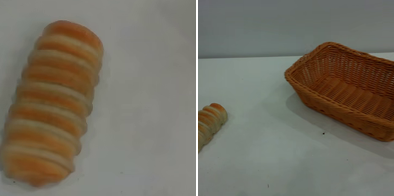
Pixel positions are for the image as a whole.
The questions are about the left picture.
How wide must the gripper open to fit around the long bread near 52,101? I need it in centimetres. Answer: 6.3 centimetres
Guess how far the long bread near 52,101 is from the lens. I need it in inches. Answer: 16.1 inches
